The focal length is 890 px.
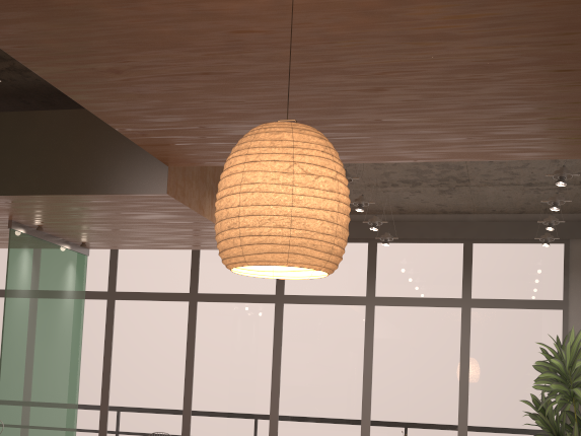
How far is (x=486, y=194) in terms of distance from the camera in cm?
873

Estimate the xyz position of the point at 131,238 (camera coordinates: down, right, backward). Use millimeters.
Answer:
(175, -1327, -7459)

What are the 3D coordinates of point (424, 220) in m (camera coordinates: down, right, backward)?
(0.04, 1.44, -9.76)

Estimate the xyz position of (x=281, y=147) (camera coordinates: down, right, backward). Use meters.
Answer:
(-0.20, -0.03, -2.61)

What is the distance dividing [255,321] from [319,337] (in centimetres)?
76

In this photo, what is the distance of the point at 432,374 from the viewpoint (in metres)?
9.40

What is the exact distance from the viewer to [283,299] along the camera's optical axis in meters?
9.94

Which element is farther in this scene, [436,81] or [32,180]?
[32,180]

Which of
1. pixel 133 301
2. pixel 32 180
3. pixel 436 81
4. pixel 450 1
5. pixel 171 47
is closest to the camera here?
pixel 450 1

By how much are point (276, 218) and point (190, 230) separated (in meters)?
4.48

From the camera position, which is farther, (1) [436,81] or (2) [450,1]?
(1) [436,81]

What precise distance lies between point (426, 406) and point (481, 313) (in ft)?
3.71

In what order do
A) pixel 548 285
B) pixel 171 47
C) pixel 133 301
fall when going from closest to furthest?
1. pixel 171 47
2. pixel 548 285
3. pixel 133 301

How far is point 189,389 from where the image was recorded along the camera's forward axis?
9975mm

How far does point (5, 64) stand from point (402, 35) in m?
3.18

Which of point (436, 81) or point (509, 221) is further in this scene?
point (509, 221)

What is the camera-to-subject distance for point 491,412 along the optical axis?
30.1 feet

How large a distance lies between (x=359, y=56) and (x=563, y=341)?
6232 mm

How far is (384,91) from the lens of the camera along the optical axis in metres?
4.19

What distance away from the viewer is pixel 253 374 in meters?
9.85

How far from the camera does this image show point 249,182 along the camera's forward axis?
259 centimetres

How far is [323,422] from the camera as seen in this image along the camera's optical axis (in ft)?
31.4

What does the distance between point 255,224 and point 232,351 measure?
7564mm
